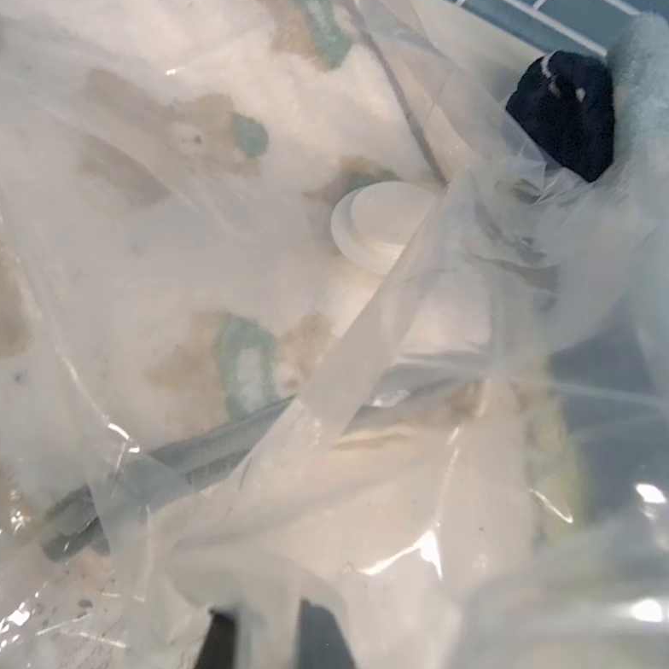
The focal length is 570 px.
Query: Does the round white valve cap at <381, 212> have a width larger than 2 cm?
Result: Yes
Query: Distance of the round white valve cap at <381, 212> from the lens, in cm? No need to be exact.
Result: 27
